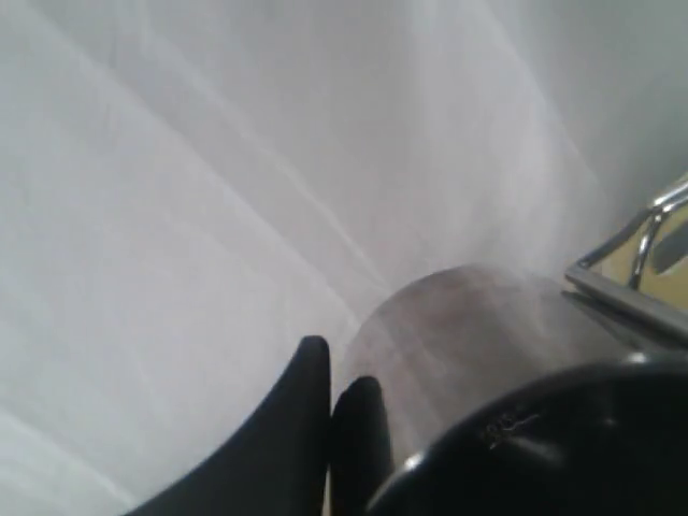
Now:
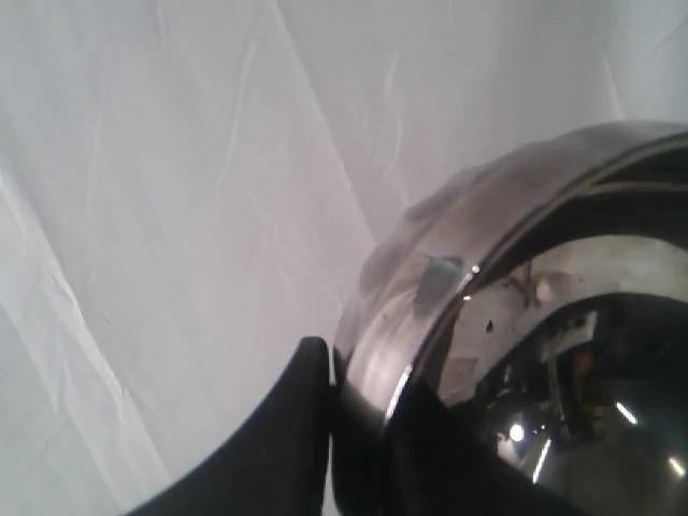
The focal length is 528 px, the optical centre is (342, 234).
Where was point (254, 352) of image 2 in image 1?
[97, 304]
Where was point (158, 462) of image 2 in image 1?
[47, 453]
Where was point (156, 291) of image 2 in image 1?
out of view
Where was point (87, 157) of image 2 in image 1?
out of view
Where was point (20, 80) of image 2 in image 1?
out of view
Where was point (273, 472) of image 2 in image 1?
on the gripper
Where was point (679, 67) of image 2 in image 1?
out of view
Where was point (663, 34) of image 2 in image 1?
out of view
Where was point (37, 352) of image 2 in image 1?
out of view
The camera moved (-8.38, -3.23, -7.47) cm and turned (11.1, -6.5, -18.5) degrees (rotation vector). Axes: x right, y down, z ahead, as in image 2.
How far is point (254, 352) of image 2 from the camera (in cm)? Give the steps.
Same point in image 1: (97, 304)
Lens distortion: small
With the camera's turn undone = (97, 304) rotated by (-11.1, 6.5, 18.5) degrees = (134, 332)
Disparity in x = 134 - 254 = -120 px
Pixels from centre = 134 - 342 = -208 px
Depth = (focal length * move right - pixels from centre * move ahead) / disparity = (528 * (-8.38) - (-208) * (-7.47)) / (-120) = (-4424.64 - 1553.76) / (-120) = -5978.4 / (-120) = 49.8 cm
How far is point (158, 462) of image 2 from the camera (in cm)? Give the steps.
Same point in image 1: (47, 453)
Lens distortion: small
With the camera's turn undone = (47, 453) rotated by (-11.1, 6.5, 18.5) degrees = (30, 461)
Disparity in x = 30 - 158 = -128 px
Pixels from centre = 30 - 342 = -312 px
Depth = (focal length * move right - pixels from centre * move ahead) / disparity = (528 * (-8.38) - (-312) * (-7.47)) / (-128) = (-4424.64 - 2330.64) / (-128) = -6755.28 / (-128) = 52.8 cm
